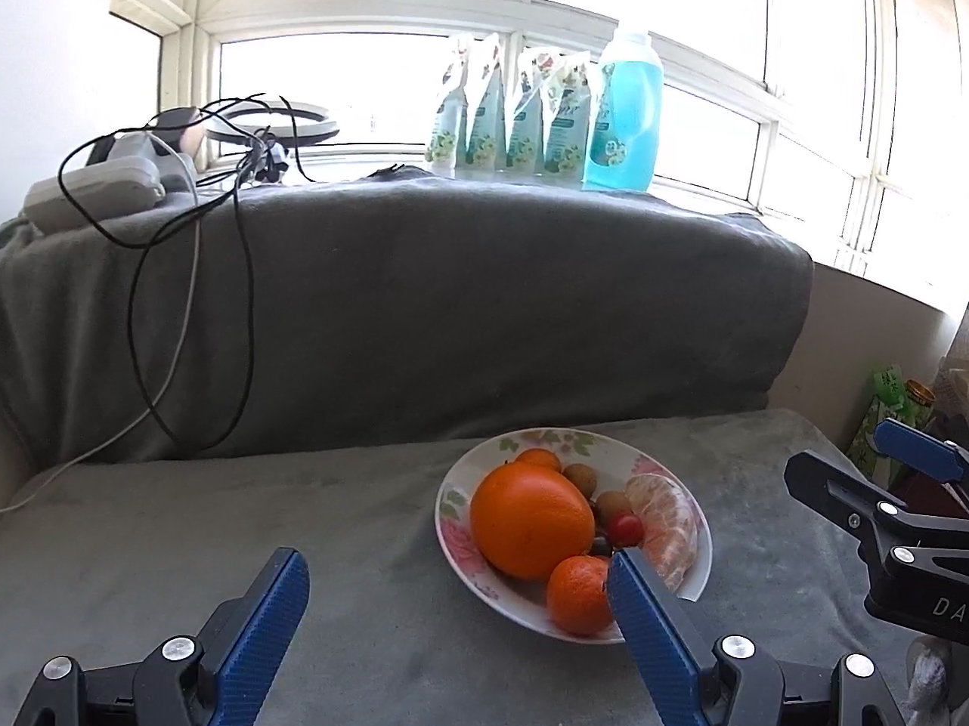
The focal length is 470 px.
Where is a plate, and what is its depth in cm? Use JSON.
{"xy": [519, 600], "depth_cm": 24.3}
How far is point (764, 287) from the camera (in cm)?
39.0
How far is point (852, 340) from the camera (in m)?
0.501
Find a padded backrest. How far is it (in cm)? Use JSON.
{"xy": [419, 310], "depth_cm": 33.6}
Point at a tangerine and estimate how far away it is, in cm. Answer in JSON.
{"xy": [532, 518], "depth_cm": 23.8}
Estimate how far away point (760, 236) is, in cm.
37.4
